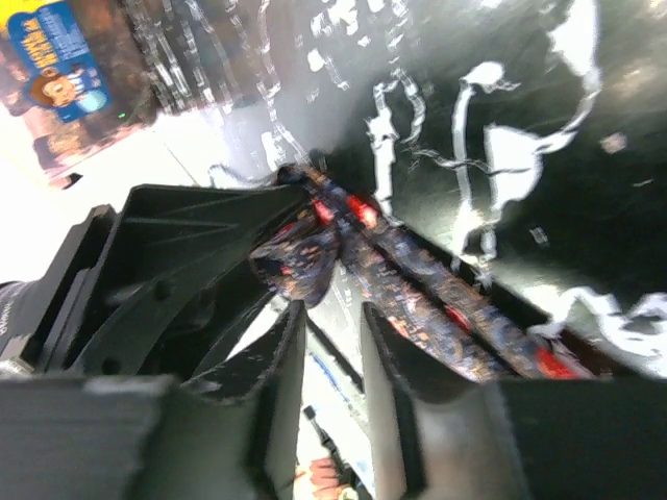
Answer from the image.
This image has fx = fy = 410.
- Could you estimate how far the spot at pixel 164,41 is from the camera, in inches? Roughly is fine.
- The depth is 12 in.
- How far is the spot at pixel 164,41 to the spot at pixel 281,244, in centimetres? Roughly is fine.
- Straight line: 22 cm.
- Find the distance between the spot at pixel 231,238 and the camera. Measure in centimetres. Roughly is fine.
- Approximately 18 cm.
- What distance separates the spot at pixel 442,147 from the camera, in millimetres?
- It's 107 mm away.
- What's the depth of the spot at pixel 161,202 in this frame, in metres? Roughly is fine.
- 0.19 m, roughly.
